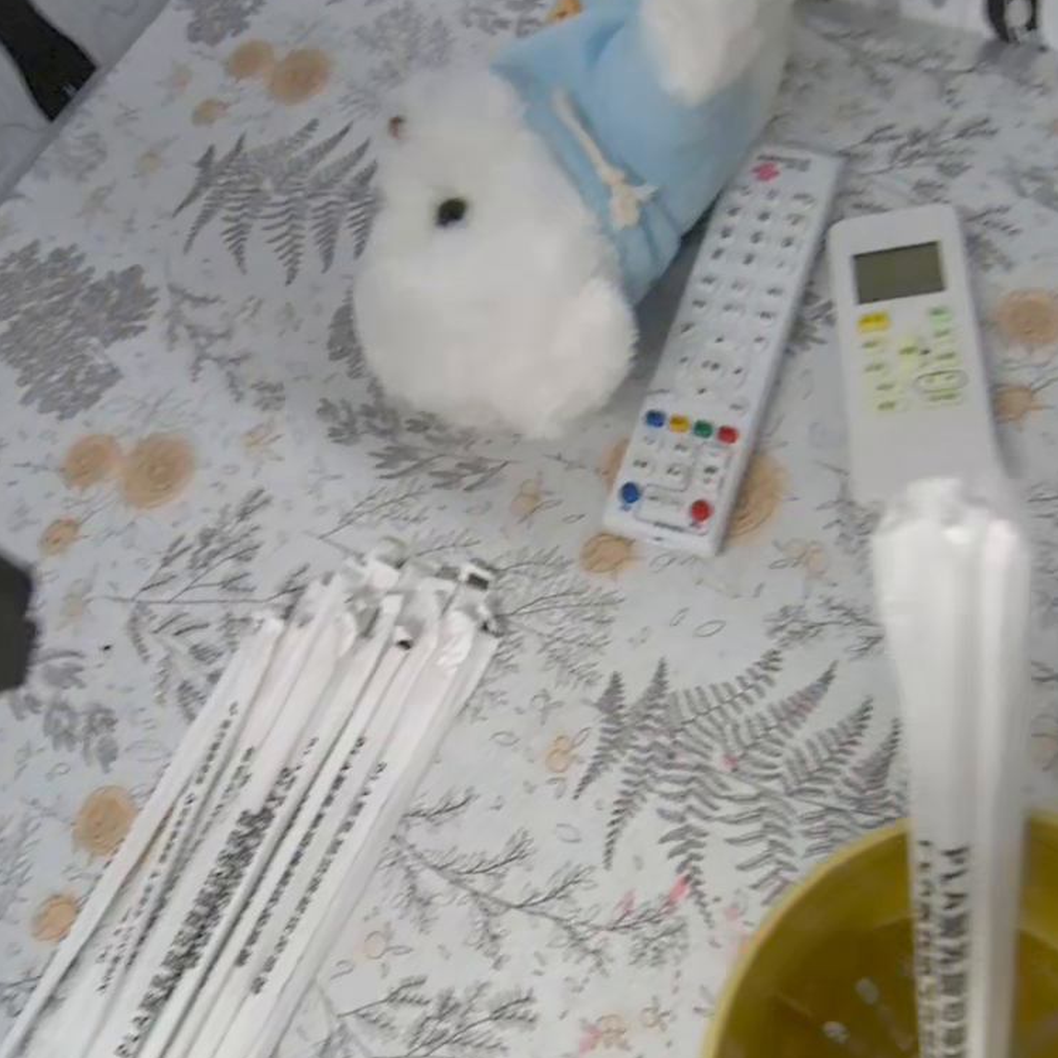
Suppose a detector swapped the horizontal pixel positions of the long remote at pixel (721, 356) and the soft toy, with x growing rightward. Would the x-value it gives the soft toy be too large or too small?
Answer: too large
To get the soft toy sliding away from the long remote, which side of it do I hit, right or left, camera view?
Answer: right
Rejecting the object shown higher in the frame, which of the soft toy or the long remote would be chosen?
Answer: the long remote
